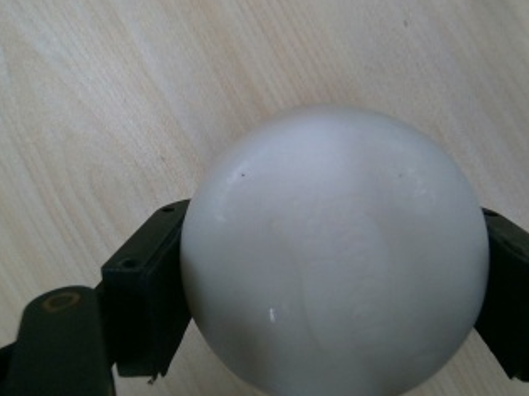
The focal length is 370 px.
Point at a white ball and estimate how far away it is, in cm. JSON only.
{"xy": [335, 240], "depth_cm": 6.6}
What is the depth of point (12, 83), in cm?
12.5
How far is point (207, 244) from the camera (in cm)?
7.1
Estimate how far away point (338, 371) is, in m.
0.070
